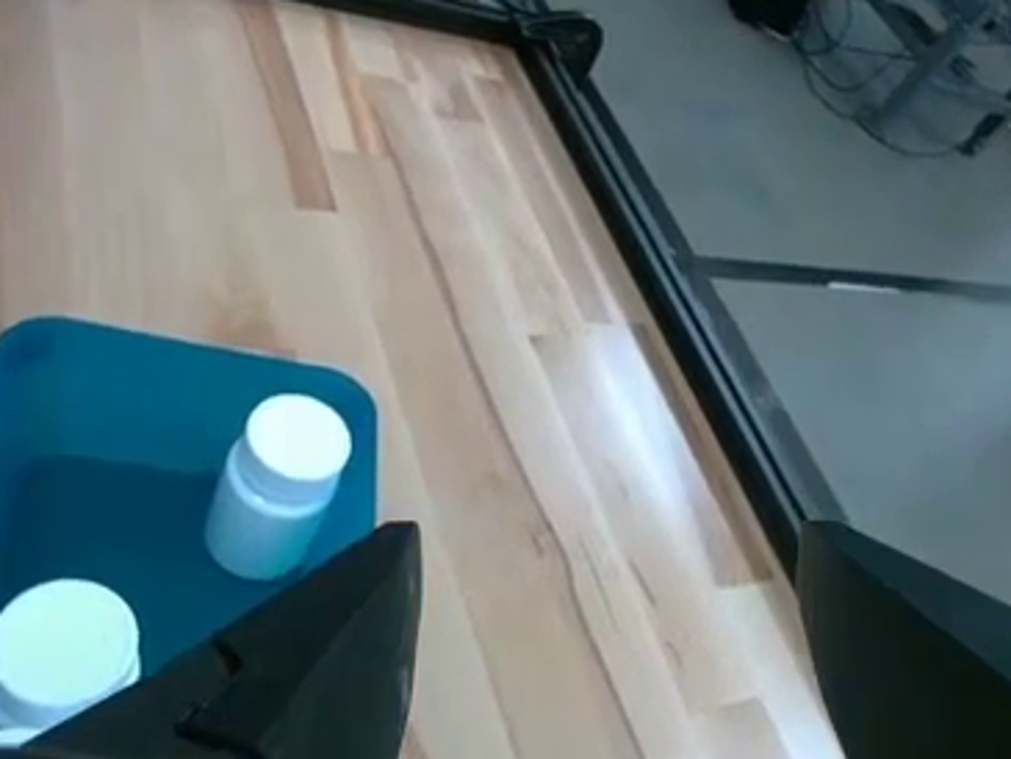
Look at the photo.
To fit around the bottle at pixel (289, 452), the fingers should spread 3.8 centimetres.
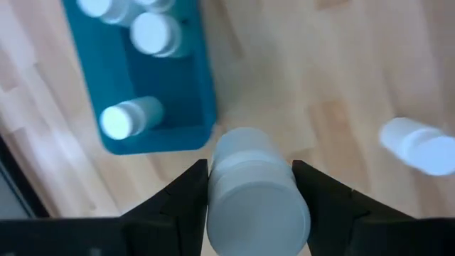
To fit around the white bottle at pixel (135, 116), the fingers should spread 3.7 centimetres.
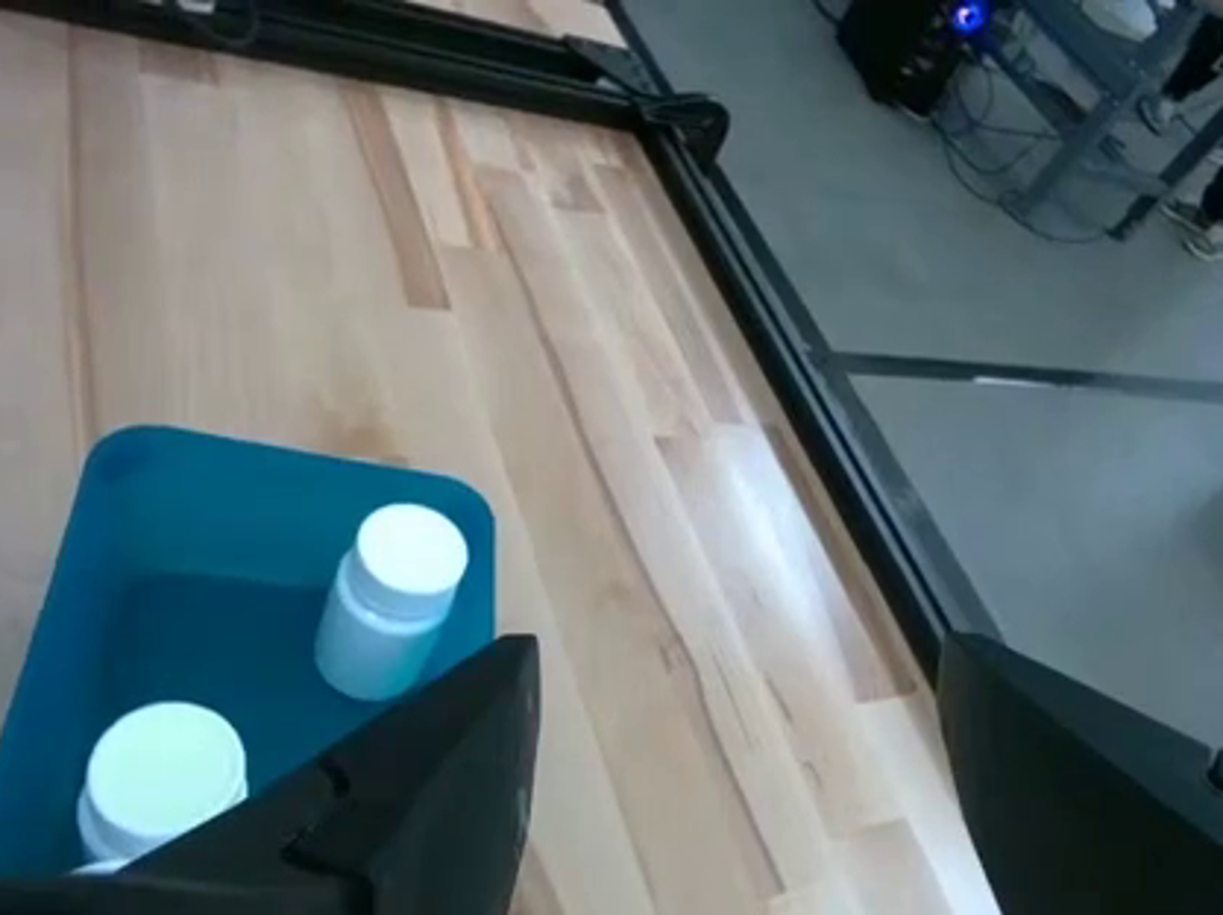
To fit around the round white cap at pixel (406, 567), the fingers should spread 3.4 centimetres.
